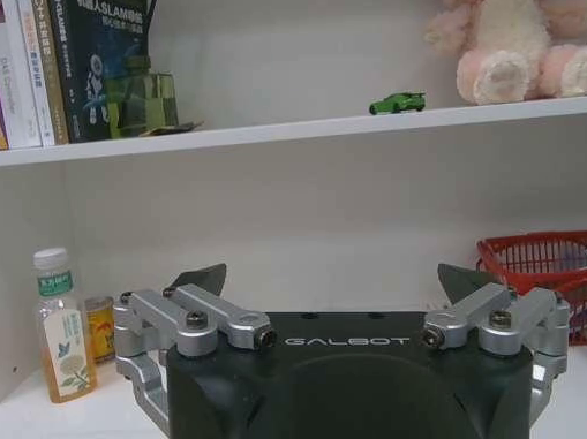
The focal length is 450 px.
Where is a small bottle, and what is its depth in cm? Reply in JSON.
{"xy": [68, 364], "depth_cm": 60.7}
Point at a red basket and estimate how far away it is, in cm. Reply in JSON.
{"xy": [547, 259], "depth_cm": 76.6}
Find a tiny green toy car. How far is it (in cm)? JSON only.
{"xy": [398, 101], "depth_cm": 54.4}
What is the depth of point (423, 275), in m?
0.80
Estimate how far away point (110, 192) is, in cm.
81.4
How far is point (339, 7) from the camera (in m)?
0.74
